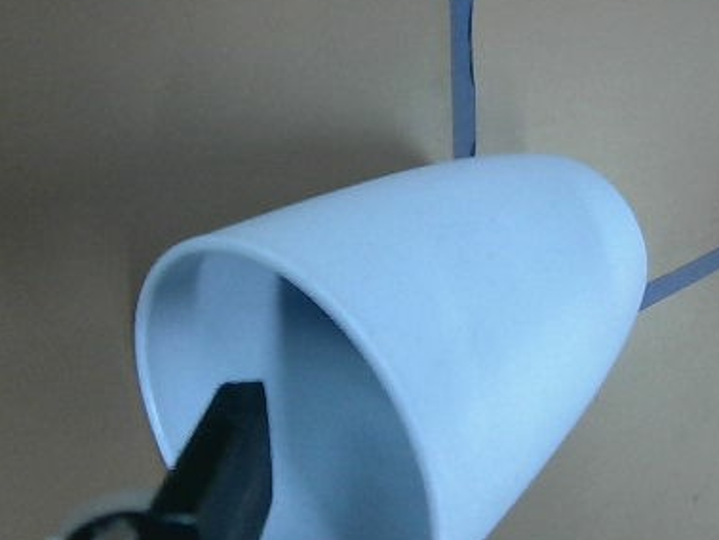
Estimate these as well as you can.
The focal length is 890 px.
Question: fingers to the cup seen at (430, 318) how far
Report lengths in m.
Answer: 0.023 metres

